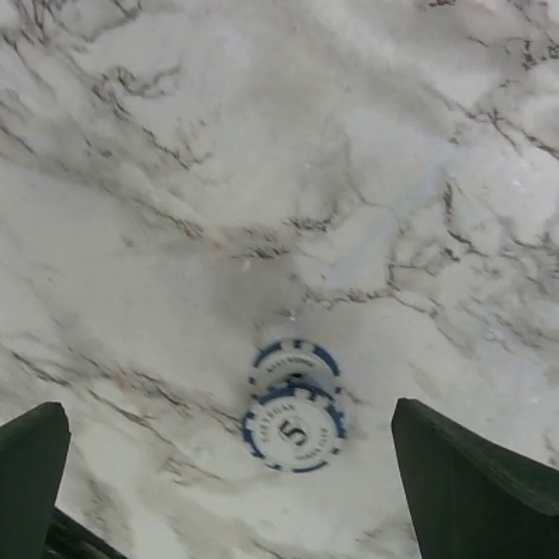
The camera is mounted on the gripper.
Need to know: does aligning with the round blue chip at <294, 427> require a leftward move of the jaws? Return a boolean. False
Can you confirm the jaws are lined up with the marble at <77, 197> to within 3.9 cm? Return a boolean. False
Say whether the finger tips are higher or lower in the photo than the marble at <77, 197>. Lower.
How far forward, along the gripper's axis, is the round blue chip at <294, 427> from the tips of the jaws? 3.8 cm.
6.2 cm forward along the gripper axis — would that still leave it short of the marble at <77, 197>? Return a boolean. True
